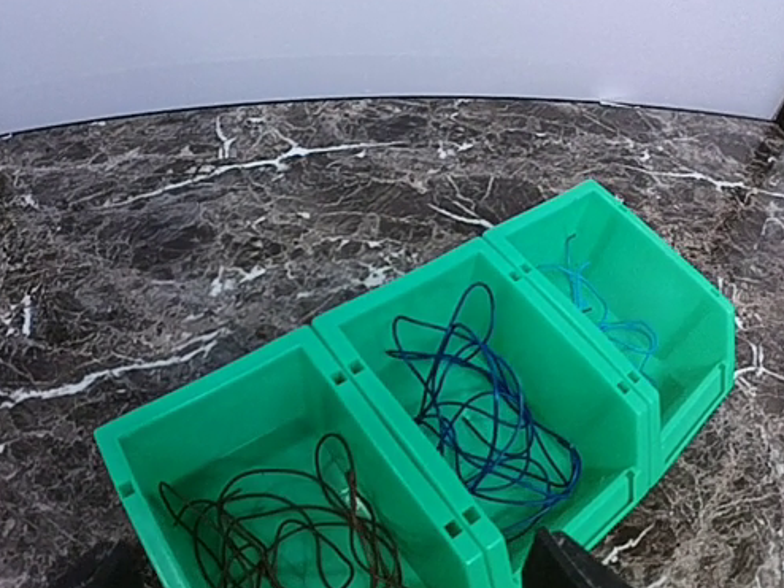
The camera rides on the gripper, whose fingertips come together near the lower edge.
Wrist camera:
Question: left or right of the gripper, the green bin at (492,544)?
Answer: right

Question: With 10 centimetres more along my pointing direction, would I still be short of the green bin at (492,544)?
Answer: no

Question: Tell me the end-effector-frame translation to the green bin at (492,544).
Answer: 6.9 centimetres to the right / 9.6 centimetres down / 8.0 centimetres forward

